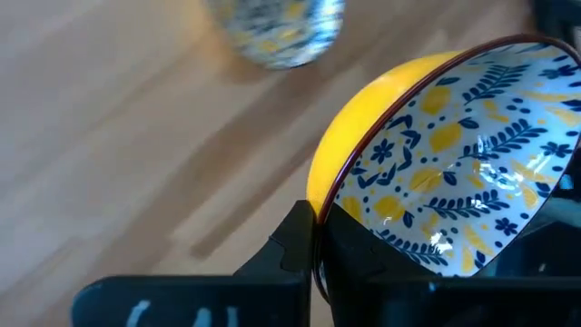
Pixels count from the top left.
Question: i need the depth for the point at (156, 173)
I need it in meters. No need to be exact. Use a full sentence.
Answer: Looking through the camera, the point at (156, 173) is about 0.26 meters away.

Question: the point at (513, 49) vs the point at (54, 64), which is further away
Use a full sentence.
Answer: From the camera's viewpoint, the farther of the point at (513, 49) and the point at (54, 64) is the point at (54, 64).

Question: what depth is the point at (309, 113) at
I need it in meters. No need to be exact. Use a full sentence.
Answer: The estimated depth of the point at (309, 113) from the camera is 0.32 meters.

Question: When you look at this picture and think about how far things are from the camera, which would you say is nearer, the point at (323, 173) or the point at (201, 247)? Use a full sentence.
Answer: The nearer to the camera, of the point at (323, 173) and the point at (201, 247), is the point at (323, 173).

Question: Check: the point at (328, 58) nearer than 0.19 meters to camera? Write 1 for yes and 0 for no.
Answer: 0

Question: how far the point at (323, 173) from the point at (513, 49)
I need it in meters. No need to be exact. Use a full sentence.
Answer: From the point at (323, 173) to the point at (513, 49) it is 0.08 meters.

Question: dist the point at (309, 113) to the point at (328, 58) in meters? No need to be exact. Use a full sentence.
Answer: From the point at (309, 113) to the point at (328, 58) it is 0.06 meters.

